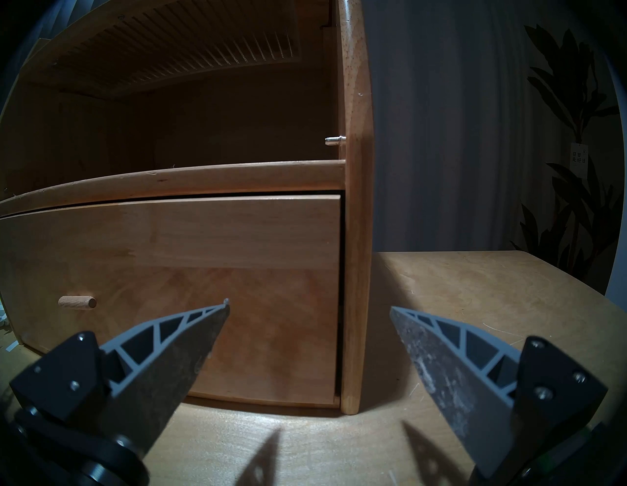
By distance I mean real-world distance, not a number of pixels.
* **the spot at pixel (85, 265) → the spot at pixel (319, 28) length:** 29.6 cm
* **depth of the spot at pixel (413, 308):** 29.1 cm
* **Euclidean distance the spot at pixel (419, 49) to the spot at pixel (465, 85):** 23.4 cm
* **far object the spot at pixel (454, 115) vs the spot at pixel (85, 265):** the spot at pixel (454, 115)
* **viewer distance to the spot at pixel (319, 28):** 21.6 cm
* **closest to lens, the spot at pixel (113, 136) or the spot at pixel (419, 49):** the spot at pixel (113, 136)
